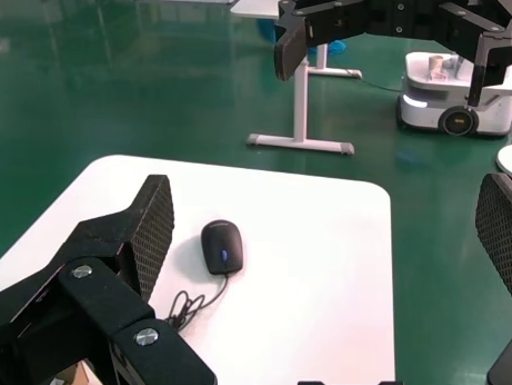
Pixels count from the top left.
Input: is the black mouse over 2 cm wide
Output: yes
